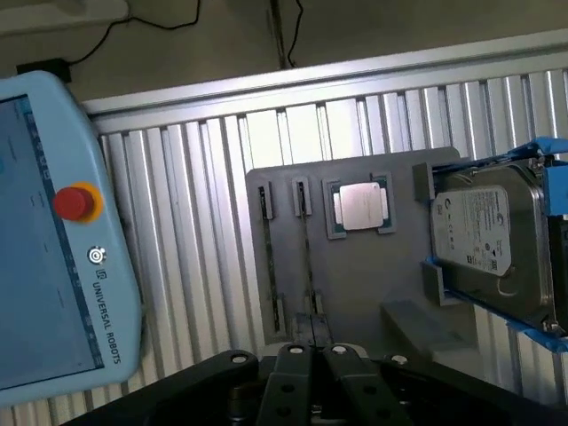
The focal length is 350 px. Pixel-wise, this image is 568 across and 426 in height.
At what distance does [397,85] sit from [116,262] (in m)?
0.313

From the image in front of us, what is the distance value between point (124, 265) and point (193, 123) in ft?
0.496

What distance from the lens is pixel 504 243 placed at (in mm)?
221

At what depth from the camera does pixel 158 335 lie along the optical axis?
354mm

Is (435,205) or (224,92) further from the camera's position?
(224,92)

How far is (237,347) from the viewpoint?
35.2cm

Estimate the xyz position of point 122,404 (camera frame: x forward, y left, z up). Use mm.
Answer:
(78, 36, -42)

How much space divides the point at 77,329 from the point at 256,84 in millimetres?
291

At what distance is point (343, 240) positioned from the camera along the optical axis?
339mm

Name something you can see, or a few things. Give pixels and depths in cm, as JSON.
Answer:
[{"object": "teach pendant", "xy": [53, 249], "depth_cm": 32.1}, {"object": "holder", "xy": [355, 275], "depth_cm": 34.0}]

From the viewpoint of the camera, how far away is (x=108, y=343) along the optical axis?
32.2 cm

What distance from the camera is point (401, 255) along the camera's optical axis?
13.31 inches

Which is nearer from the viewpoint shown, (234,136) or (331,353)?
(331,353)

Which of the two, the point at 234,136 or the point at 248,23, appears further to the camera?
the point at 248,23

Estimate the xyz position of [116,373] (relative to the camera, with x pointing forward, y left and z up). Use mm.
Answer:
(325, 157, -147)

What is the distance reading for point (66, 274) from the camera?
0.323m

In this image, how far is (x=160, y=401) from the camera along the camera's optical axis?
79 millimetres

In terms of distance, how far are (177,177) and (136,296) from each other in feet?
0.396
